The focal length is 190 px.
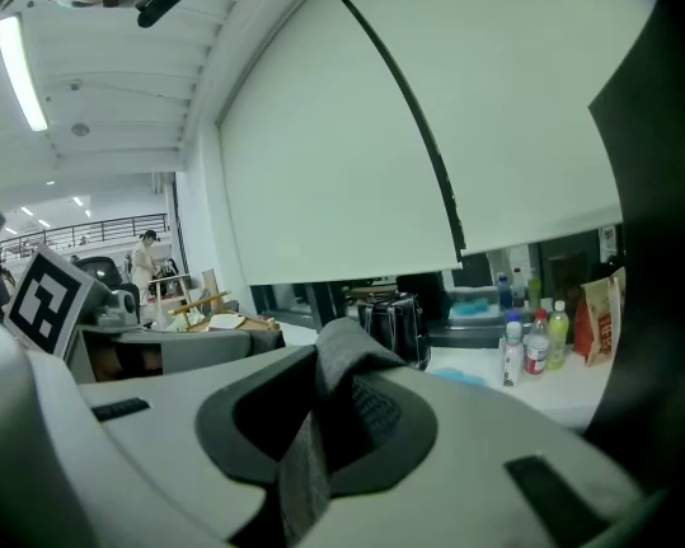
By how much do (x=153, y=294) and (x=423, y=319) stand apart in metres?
3.27

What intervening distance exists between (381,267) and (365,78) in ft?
2.58

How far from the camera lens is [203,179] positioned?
1401 mm

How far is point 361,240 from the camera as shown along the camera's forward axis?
792 mm

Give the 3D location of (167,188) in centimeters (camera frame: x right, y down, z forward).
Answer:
(-564.5, -266.3, 434.8)

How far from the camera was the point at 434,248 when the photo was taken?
0.62 metres

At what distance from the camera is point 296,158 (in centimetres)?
89.3

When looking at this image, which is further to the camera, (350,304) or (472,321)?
(350,304)

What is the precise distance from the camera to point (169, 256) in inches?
188.31

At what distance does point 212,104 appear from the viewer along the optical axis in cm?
118.3

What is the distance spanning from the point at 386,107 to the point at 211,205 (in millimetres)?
1649

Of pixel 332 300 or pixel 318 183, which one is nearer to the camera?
pixel 318 183

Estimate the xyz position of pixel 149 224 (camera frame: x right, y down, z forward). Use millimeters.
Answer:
(-6229, -1471, 4302)

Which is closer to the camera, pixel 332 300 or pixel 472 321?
pixel 472 321

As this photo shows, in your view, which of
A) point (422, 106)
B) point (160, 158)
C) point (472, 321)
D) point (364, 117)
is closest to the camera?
point (422, 106)

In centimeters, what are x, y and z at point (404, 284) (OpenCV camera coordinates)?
(34.1, 5.8, 104.3)

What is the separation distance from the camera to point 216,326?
2.540 feet

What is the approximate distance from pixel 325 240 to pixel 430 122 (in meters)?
0.65

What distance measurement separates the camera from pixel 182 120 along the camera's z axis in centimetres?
138.2

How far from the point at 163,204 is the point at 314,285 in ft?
23.43

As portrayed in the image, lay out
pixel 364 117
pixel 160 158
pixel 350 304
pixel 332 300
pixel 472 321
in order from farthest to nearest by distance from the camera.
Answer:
pixel 160 158
pixel 350 304
pixel 332 300
pixel 472 321
pixel 364 117

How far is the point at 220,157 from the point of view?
1.48 m

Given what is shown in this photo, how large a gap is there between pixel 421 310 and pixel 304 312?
113.0 centimetres
